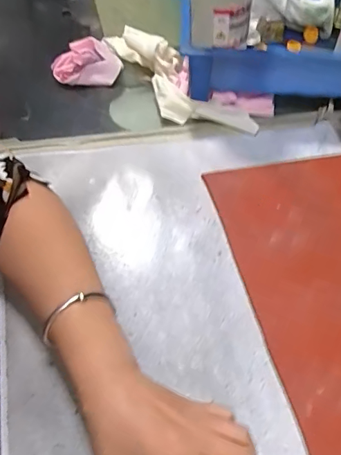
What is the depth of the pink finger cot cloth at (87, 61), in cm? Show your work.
Endpoints: (50, 65), (123, 65)
Real size ≈ 10.0 cm
Size in pixels = 123 - 50 = 73 px
Focal length ≈ 450 px
Distance from the camera = focal length × real size / size in pixels = 450 × 10.0 / 73 = 61.6 cm
